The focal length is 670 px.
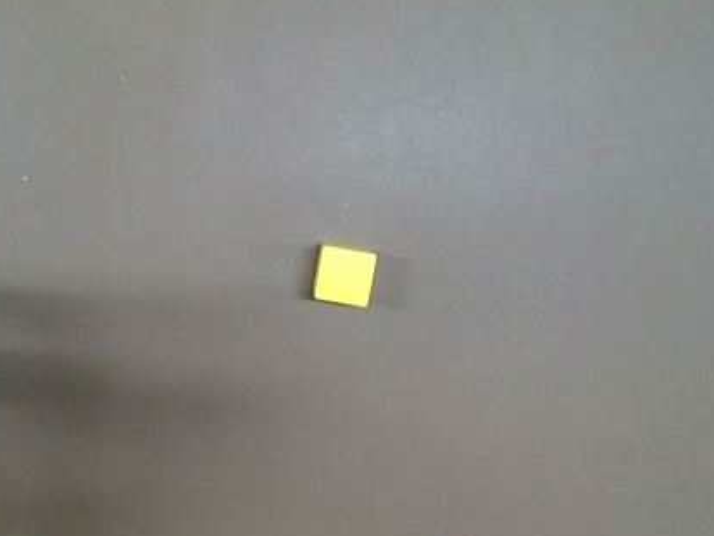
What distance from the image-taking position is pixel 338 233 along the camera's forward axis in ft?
2.167

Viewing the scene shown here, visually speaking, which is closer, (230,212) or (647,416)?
(230,212)

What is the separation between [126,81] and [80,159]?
87mm

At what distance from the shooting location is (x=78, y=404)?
2.162 feet

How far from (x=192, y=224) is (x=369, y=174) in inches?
7.07

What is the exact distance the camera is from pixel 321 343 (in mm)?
671

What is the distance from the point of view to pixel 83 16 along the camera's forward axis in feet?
2.038

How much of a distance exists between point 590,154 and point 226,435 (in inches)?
17.84

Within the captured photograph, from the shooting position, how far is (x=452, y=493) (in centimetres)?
69.7

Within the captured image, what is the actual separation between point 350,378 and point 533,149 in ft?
0.932

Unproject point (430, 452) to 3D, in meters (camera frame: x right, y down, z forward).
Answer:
(0.075, 0.191, 0.691)

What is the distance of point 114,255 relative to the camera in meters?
0.646

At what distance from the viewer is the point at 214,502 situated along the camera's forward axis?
680mm

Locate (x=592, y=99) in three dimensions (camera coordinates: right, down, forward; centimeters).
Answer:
(21.9, -15.8, 66.4)

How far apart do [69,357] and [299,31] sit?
0.393 metres

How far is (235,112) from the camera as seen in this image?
0.641 metres

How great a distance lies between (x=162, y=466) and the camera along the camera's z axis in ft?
2.206

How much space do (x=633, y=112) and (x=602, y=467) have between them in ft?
1.165

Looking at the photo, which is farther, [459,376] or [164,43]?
[459,376]

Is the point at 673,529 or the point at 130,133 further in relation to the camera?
the point at 673,529

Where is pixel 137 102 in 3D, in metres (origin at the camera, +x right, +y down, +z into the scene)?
(-0.211, -0.159, 0.633)
